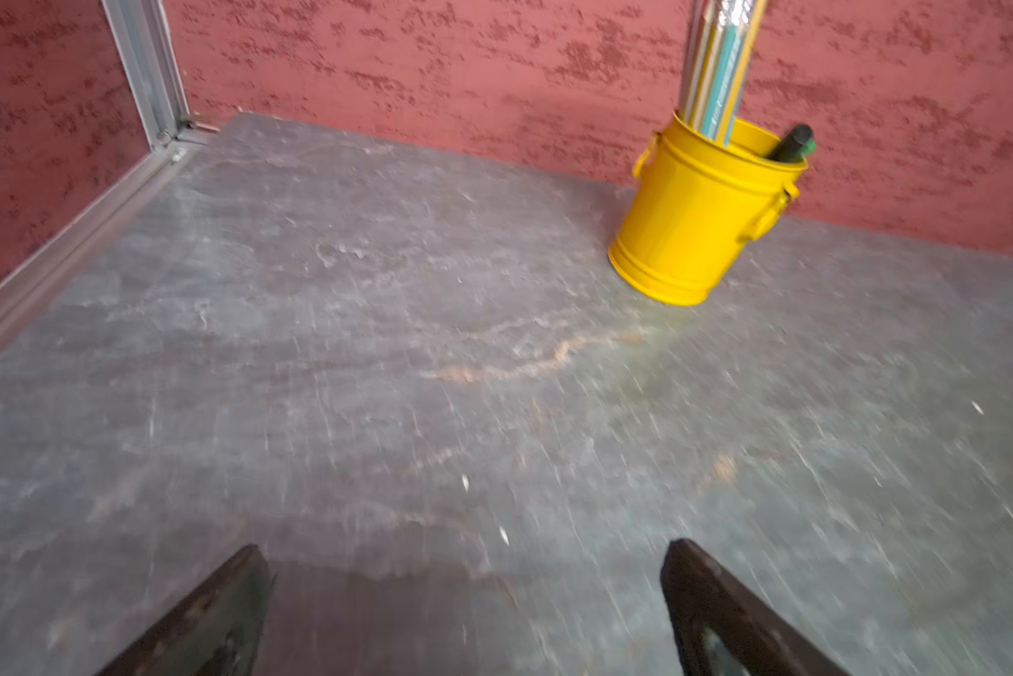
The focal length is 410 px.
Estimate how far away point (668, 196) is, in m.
0.301
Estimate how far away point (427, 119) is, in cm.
45.5
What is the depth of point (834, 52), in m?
0.414
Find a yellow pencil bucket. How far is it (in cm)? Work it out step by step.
Position in the image: (713, 198)
Endpoints: (640, 157), (745, 244)
Size in the image = √((745 − 640)² + (244 − 157)²) = 136 px
Actual size ≈ 10.1 cm
Depth = focal length × actual size ÷ size in the image = 410 × 10.1 ÷ 136 = 30.4 cm
